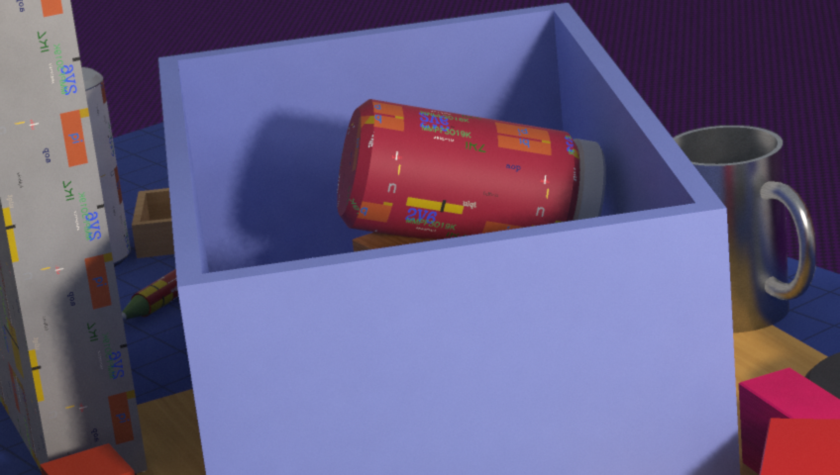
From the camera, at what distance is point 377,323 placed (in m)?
1.029

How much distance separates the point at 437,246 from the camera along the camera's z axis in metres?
1.023

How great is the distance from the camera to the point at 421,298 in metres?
1.028

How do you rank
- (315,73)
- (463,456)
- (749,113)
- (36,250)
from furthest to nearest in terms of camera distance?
(749,113) > (315,73) > (36,250) > (463,456)

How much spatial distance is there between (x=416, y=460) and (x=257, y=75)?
382 millimetres

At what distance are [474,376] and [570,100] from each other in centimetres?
35.4

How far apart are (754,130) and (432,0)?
398.8 cm

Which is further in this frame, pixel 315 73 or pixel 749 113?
pixel 749 113

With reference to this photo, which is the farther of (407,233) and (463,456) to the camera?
(407,233)

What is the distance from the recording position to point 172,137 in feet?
3.981

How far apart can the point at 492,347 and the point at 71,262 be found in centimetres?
25.1

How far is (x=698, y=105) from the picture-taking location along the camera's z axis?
4356 mm

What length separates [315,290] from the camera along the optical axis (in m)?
1.019

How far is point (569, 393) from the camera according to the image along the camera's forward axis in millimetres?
1056

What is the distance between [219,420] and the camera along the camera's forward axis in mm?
1036

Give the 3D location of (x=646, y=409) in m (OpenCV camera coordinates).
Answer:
(0.110, 0.084, 1.065)

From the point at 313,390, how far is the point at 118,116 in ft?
12.119

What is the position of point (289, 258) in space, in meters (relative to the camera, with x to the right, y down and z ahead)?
(-0.084, 0.014, 1.408)

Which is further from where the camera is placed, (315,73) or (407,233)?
(315,73)

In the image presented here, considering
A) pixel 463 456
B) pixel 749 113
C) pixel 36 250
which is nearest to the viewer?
pixel 463 456

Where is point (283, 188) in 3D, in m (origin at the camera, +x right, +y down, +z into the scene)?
(-0.087, -0.031, 1.390)

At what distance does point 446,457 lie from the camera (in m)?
1.059

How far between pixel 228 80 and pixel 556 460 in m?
0.403
